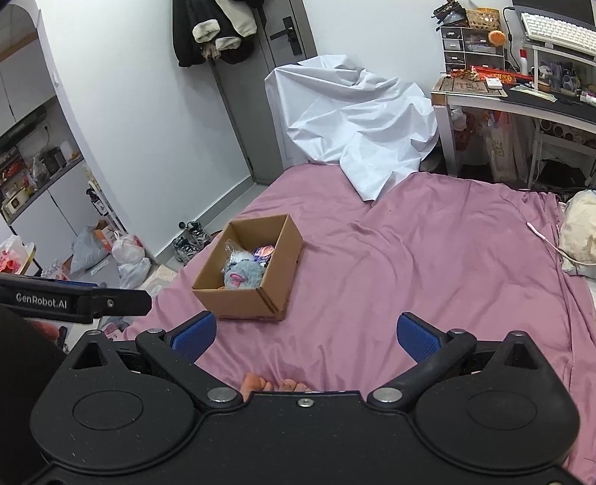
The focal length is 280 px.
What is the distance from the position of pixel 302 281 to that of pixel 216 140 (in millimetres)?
1490

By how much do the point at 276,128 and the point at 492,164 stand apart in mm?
854

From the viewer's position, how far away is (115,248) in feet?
4.535

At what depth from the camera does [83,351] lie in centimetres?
6.5

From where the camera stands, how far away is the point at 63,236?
1920 millimetres

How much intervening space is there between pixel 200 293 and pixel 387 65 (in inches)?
43.41

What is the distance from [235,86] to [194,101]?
0.271m

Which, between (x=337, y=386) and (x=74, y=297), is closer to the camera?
(x=74, y=297)

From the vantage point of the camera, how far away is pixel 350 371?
38.1cm

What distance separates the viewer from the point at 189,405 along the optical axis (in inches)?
1.98

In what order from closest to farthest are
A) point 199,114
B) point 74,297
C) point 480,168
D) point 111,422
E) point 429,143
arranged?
point 111,422, point 74,297, point 429,143, point 480,168, point 199,114

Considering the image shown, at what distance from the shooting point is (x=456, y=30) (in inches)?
24.49

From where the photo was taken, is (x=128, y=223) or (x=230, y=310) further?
(x=128, y=223)

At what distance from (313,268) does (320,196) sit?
0.897ft

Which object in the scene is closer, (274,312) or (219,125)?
(274,312)

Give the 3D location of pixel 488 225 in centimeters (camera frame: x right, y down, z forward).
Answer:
(41.3, -3.8, 51.3)

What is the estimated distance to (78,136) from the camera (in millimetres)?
1073

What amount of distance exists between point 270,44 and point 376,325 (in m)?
1.429

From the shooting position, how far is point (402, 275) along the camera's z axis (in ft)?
1.583

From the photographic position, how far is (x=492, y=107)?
51.7 cm

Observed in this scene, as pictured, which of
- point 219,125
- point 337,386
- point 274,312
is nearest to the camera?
point 337,386

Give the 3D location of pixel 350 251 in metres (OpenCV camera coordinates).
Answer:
(0.108, 0.018, 0.575)

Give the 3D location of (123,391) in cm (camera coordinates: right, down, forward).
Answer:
(-4.1, 3.5, 5.0)
